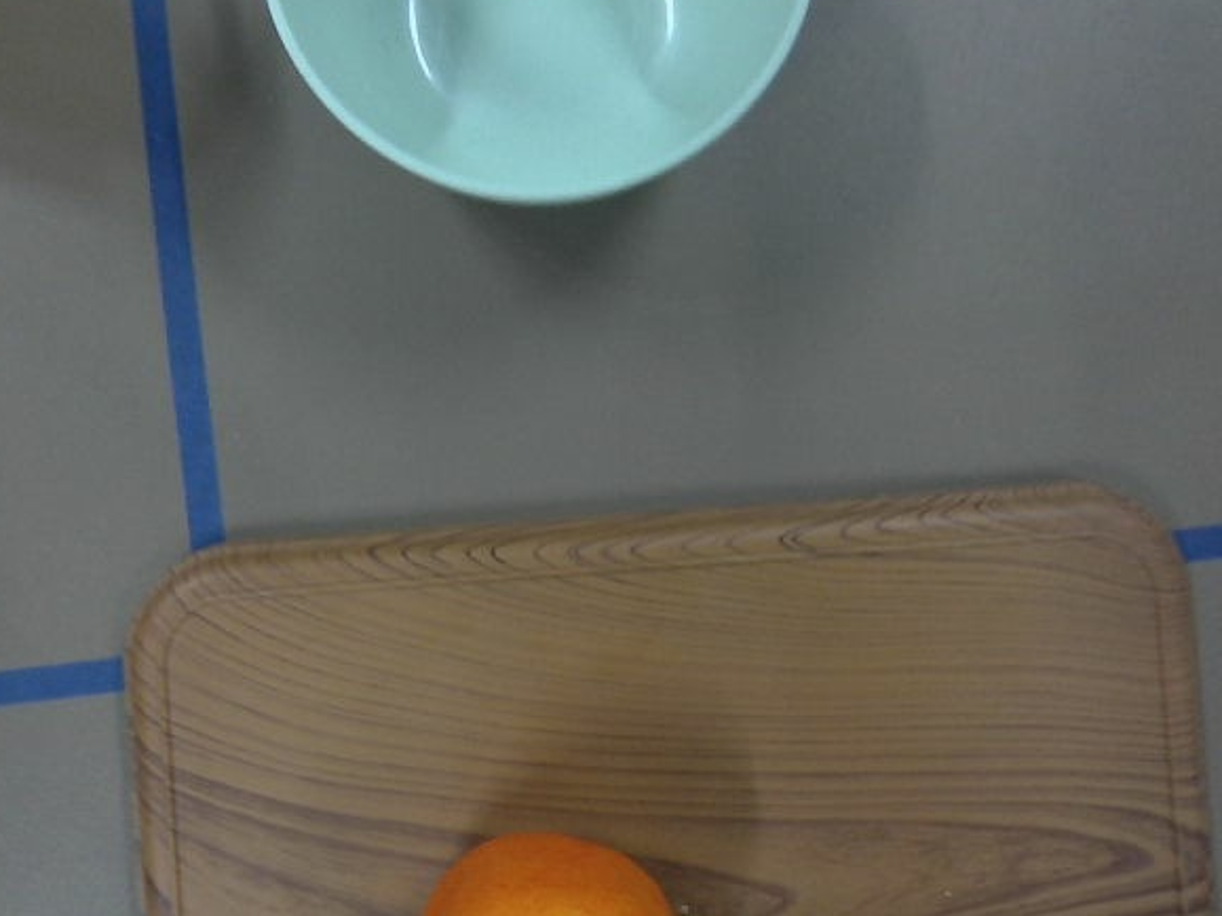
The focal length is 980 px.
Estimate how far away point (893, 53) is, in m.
0.29
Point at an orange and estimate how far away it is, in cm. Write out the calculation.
Position in the image: (530, 889)
Edges: (433, 892), (661, 892)
Apparent size = 661 - 433 = 228 px
Actual size ≈ 5.8 cm
Depth = focal length · actual size / apparent size = 980 · 5.8 / 228 = 24.9 cm
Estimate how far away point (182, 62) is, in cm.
28.4
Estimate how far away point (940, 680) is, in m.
0.27
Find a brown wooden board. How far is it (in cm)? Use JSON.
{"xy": [895, 720], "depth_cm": 26.8}
